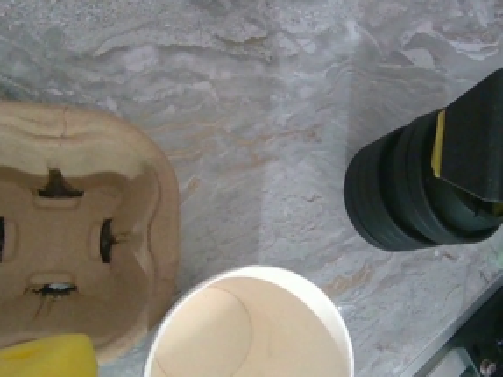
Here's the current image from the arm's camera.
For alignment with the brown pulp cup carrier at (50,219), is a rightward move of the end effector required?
No.
